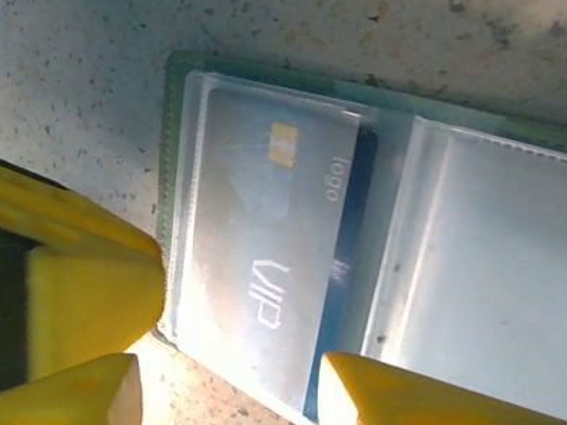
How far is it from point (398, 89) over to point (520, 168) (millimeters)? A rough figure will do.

35

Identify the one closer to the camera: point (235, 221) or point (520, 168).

point (520, 168)

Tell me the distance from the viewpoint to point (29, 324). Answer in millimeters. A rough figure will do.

100

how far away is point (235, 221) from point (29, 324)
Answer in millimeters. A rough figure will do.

75

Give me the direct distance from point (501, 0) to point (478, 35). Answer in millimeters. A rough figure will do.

8

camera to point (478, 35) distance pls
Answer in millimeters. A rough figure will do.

125

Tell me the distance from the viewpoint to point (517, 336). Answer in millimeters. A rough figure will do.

127

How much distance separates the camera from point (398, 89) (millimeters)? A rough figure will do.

138

